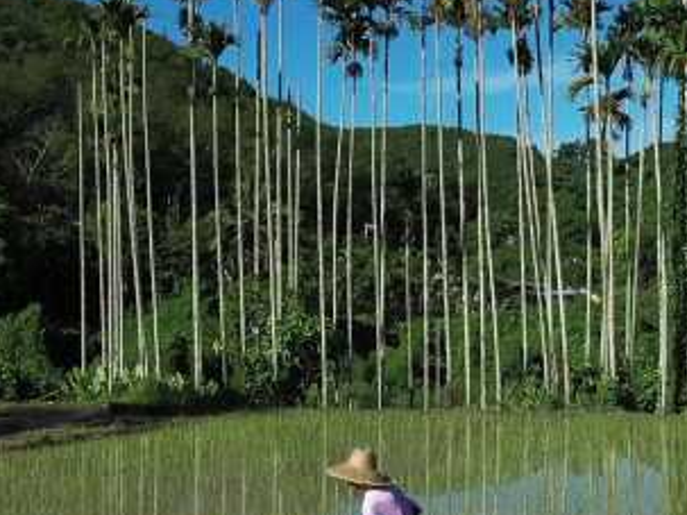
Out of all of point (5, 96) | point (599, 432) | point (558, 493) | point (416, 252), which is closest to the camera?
point (558, 493)

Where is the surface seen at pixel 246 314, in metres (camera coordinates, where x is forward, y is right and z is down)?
(33.42, -2.61, 1.53)

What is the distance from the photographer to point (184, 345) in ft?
117

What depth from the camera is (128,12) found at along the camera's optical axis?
3335cm

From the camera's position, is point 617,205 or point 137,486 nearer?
point 137,486

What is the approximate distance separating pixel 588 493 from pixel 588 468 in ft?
6.97

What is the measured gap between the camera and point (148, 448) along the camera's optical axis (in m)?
19.4

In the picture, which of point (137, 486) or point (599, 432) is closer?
point (137, 486)

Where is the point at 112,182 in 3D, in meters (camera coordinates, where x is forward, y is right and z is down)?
(31.41, -5.78, -1.87)

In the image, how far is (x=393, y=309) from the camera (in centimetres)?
4499

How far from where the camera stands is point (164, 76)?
2905 inches

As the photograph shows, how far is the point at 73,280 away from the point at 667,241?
2992 centimetres

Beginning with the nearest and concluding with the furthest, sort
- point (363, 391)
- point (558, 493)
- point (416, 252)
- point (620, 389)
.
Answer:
point (558, 493)
point (620, 389)
point (363, 391)
point (416, 252)

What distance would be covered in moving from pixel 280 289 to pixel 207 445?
13.1 metres

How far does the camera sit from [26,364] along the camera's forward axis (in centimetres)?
3777

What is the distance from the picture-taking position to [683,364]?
83.1 feet

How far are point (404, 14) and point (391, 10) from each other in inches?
18.6

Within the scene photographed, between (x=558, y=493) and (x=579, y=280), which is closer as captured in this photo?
(x=558, y=493)

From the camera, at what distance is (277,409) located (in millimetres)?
27355

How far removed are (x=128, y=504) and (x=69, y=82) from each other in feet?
186

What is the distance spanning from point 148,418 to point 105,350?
11.6 m

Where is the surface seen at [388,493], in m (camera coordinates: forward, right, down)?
(6.93, 0.26, 1.33)

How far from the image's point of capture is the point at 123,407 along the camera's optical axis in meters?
26.1
